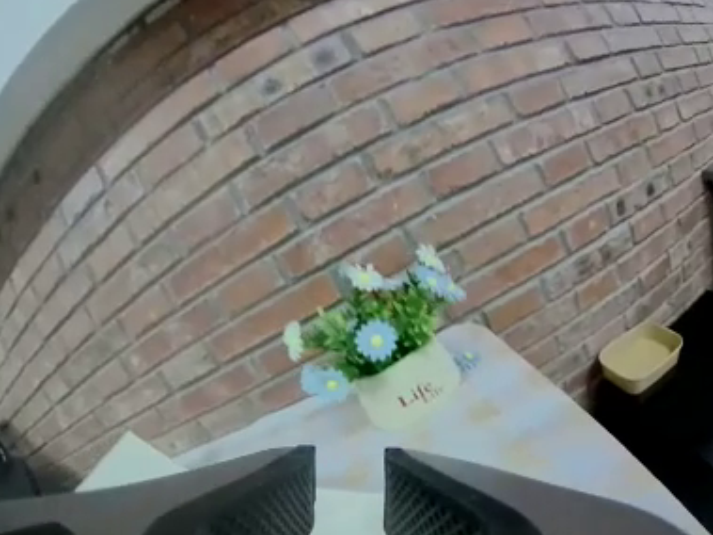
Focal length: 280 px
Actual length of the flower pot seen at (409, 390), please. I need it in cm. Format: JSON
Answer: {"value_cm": 11.6}
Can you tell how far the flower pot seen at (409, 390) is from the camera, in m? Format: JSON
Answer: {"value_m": 0.295}
